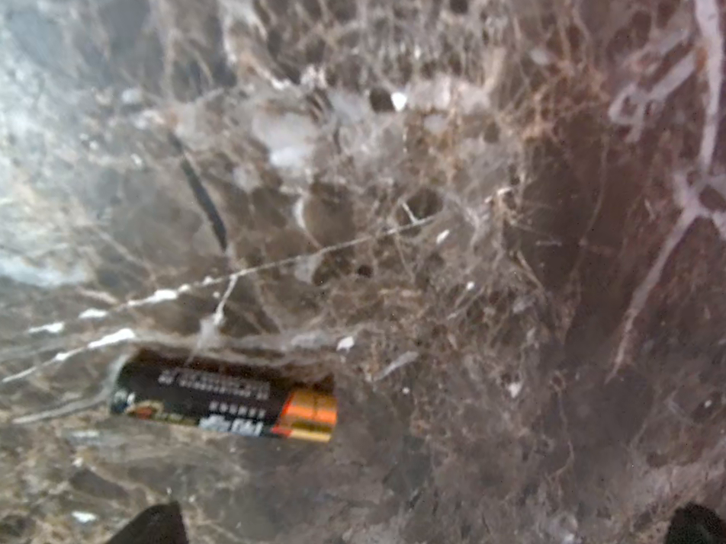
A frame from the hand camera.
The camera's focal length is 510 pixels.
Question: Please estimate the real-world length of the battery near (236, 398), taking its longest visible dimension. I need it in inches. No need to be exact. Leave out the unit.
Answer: 2

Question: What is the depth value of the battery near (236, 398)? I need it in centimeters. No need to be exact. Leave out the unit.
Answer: 11

